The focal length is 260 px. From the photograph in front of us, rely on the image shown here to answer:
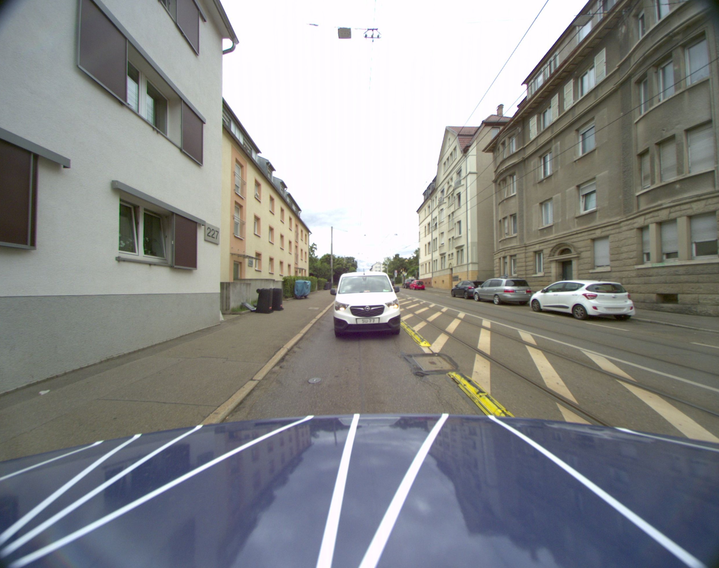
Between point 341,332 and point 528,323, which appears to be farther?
point 528,323

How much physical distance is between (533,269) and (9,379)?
22.8 meters

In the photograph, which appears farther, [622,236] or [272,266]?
[272,266]

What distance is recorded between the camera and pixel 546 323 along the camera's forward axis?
9.08m

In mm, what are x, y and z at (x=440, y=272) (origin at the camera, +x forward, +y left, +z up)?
(37690, -11586, 1612)

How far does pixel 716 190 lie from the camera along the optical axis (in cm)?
892

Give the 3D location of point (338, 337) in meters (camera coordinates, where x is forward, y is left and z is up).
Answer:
(6.51, 0.53, -1.32)

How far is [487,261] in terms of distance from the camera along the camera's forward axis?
27.9 meters

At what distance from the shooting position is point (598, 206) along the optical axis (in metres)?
13.6

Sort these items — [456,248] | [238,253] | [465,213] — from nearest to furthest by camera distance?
1. [238,253]
2. [465,213]
3. [456,248]

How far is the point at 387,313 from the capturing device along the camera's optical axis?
269 inches

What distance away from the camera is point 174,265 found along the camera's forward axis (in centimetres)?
596

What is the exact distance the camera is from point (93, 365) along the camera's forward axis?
166 inches

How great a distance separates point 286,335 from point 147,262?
3822mm

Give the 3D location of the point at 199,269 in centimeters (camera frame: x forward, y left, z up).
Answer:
(703, 433, 40)

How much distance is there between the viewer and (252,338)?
7189 millimetres

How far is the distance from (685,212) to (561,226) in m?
6.53

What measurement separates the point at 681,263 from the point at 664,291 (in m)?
1.16

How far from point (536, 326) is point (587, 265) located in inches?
354

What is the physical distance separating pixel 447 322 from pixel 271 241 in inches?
701

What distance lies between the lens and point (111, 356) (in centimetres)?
452

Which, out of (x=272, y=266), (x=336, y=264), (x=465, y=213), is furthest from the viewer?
(x=336, y=264)

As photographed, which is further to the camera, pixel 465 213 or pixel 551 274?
pixel 465 213
